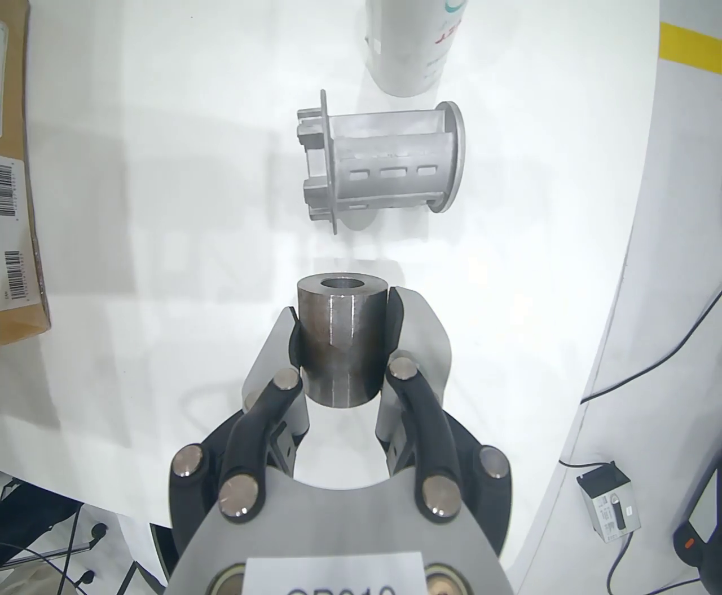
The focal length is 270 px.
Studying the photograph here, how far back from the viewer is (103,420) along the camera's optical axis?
0.679 ft

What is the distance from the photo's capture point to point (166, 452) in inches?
8.21

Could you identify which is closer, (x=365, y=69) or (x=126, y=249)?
(x=365, y=69)

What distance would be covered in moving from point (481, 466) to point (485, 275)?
117 millimetres

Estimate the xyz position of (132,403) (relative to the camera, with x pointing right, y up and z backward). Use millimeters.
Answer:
(-171, -80, -201)

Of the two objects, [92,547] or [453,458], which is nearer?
[453,458]

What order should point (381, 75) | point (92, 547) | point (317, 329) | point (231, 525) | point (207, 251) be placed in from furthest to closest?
point (92, 547) > point (207, 251) > point (381, 75) > point (317, 329) > point (231, 525)

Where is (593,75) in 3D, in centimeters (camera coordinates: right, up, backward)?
(12.5, 11.9, -13.2)

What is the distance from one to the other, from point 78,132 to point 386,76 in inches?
7.76

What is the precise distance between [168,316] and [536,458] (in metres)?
0.266

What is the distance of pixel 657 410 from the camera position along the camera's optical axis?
2.422 feet

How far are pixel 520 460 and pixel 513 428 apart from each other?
2.7 cm

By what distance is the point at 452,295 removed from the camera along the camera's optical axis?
16.5 centimetres

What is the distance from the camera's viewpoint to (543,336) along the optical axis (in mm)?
163

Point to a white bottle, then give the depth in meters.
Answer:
[415,45], 0.101 meters

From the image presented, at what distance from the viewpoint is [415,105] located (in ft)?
0.467

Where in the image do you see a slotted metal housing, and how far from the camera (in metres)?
[383,165], 0.107 metres

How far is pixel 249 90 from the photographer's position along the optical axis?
14.9cm

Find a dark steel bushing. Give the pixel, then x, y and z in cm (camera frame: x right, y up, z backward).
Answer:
(344,349), at (-0.5, -2.0, -10.4)

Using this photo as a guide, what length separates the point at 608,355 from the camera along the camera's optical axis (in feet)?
2.489
